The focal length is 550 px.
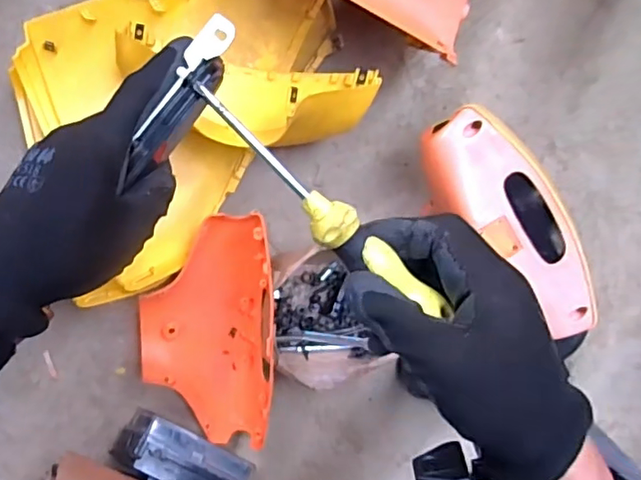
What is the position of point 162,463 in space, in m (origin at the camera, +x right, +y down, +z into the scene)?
(-0.203, 0.287, 0.666)

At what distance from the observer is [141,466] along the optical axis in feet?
2.151

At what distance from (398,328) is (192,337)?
471mm

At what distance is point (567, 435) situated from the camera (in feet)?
0.907

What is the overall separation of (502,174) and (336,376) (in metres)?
0.324

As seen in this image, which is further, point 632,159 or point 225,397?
point 632,159

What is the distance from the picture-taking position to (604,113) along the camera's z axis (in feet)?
3.137

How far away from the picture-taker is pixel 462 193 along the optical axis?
70.1 cm

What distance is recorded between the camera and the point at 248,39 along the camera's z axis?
0.717 meters

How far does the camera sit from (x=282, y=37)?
74.8 cm

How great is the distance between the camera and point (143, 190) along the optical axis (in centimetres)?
29.2

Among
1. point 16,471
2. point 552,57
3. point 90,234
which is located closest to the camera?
point 90,234

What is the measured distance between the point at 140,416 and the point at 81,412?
0.085 meters

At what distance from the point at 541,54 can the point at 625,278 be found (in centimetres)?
37.0

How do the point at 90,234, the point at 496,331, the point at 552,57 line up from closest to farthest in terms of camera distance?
the point at 90,234
the point at 496,331
the point at 552,57

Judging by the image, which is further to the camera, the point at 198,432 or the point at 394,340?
the point at 198,432

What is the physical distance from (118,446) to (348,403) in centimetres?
33.4

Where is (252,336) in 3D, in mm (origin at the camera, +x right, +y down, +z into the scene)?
(-95, 129, 721)

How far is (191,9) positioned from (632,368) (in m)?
0.847

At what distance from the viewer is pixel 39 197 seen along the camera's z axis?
0.802 feet

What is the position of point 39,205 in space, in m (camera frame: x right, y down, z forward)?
(-0.135, -0.017, 0.243)

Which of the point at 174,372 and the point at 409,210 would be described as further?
the point at 409,210

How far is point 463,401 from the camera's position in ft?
0.917
